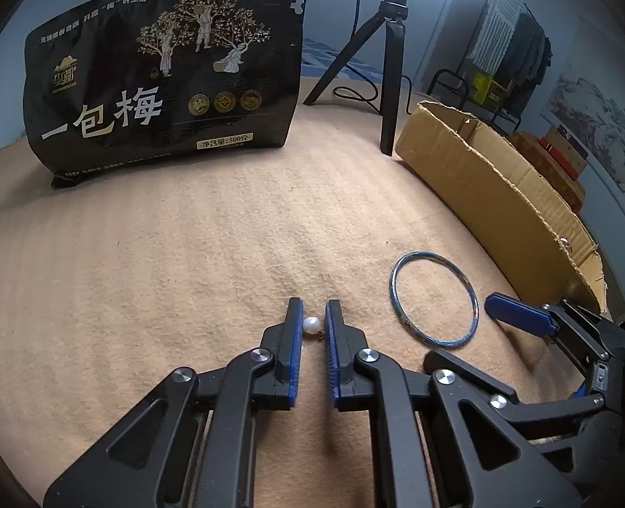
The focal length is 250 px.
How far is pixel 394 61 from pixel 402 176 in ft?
0.43

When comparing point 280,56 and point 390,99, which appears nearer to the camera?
point 280,56

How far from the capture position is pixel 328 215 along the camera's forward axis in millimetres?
166

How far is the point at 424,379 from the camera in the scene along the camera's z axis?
0.07 meters

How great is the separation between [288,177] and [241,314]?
11.0 cm

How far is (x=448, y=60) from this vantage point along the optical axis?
1.48 m

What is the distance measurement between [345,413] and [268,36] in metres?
0.24

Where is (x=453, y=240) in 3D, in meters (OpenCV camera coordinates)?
(0.114, -0.009, 0.180)

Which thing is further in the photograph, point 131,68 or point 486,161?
point 486,161

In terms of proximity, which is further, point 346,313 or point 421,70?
point 421,70

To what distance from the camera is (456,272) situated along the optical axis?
16.0cm

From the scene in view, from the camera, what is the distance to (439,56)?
56.30 inches

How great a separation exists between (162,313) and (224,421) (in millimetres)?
74

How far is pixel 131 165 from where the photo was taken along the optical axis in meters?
0.16

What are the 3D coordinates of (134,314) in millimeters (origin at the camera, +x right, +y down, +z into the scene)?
(-89, 31, 100)

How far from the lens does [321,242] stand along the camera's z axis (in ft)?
0.50

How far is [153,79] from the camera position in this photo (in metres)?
0.12

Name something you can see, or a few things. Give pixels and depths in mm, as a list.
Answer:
- black bag [164, 79]: 122 mm
